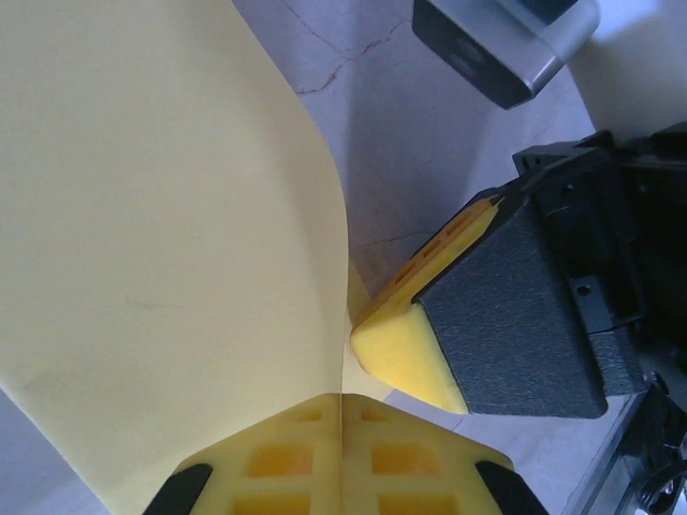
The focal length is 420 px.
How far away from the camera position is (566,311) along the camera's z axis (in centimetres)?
10.1

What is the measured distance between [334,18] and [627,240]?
0.114m

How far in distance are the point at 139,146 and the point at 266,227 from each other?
0.041m

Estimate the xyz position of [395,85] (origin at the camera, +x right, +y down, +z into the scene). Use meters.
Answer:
(0.022, -0.066, 0.159)

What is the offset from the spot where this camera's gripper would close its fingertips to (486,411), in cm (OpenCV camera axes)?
(3.9, 0.5, 1.8)

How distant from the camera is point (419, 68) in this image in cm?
16.6

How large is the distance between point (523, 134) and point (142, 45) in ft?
0.564

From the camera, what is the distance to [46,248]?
97mm

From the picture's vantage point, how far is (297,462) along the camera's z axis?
71mm

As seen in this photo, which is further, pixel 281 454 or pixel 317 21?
pixel 317 21

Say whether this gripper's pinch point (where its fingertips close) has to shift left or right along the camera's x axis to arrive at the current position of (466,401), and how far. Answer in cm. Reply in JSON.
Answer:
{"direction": "right", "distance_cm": 3.3}

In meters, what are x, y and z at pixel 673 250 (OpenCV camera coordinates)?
(0.072, -0.002, 0.089)

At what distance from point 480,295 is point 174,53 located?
103 mm

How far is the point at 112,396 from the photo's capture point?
0.339ft

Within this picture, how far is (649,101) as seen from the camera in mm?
96

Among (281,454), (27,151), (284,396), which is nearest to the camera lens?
(281,454)

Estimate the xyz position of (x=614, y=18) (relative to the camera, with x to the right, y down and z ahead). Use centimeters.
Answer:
(6.1, -5.3, 9.2)

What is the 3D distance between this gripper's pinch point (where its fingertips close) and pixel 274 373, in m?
0.041

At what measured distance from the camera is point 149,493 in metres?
0.108

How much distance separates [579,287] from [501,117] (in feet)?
0.390

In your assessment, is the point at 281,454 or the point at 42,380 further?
the point at 42,380

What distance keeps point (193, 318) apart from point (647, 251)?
0.374 feet

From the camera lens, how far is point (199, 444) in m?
0.116

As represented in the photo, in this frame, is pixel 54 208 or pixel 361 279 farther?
pixel 361 279

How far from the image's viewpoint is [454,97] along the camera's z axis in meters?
0.177

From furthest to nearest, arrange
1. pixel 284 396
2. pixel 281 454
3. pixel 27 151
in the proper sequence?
pixel 284 396 > pixel 27 151 > pixel 281 454

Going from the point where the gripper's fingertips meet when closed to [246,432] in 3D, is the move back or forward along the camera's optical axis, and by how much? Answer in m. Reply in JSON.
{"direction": "back", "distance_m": 0.020}
